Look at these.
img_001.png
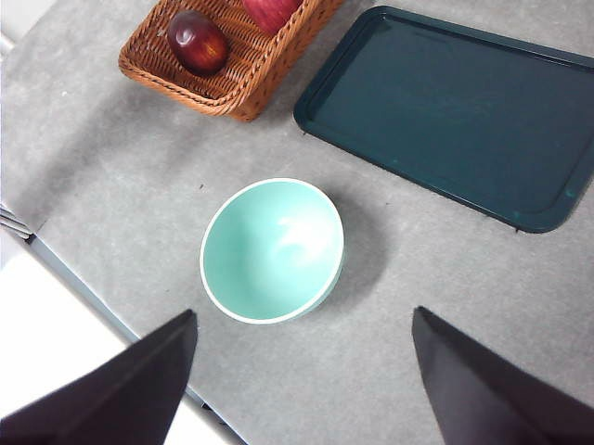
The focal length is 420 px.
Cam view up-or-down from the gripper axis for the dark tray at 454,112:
up
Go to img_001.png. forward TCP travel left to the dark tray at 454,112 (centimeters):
28.2
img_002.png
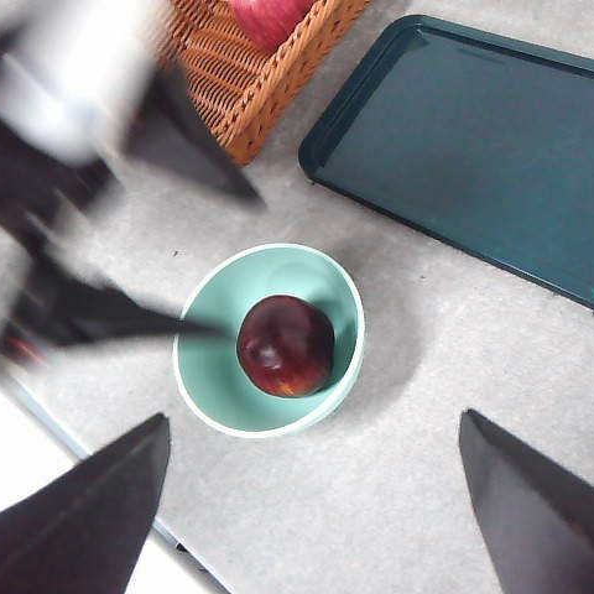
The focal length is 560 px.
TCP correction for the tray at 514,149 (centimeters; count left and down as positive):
-13.6, -2.7
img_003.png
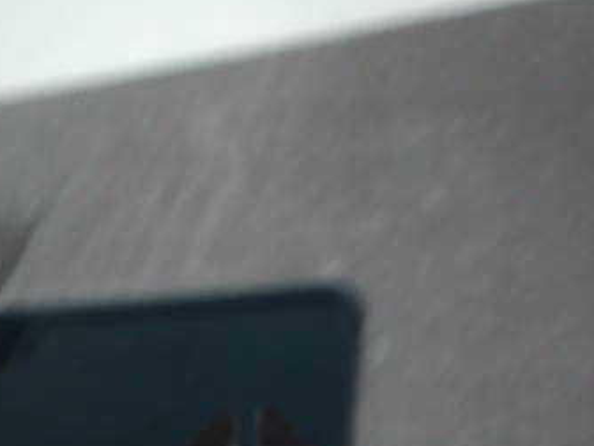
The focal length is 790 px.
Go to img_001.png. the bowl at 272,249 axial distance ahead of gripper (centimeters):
24.5
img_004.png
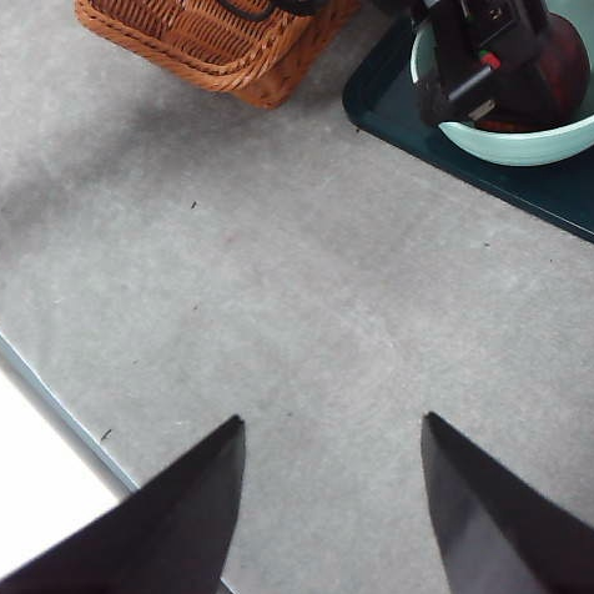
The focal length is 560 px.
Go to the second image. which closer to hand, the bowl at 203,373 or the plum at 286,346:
plum
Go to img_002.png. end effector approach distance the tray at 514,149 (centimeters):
28.7
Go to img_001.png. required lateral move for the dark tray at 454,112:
right
